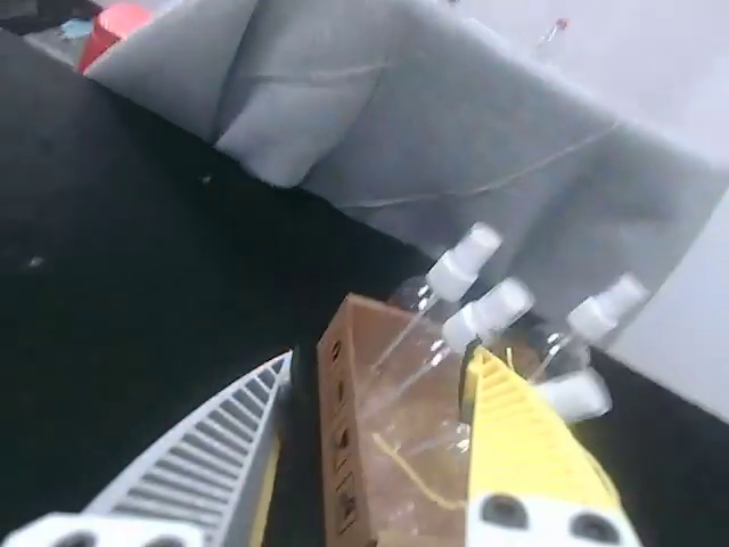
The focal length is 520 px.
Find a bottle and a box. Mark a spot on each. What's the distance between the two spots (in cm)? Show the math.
Bottle: at (451, 276), depth ≈ 27.4 cm
Box: at (393, 460), depth ≈ 31.9 cm
Difference across the image ≈ 11.7 cm
Depth difference = 31.9 - 27.4 = 4.5 cm
Distance = √(difference across the image² + depth difference²) = √(11.7² + 4.5²) = 12.5 cm
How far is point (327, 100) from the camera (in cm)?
41.1
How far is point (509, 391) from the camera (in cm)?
10.7
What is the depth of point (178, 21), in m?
0.409
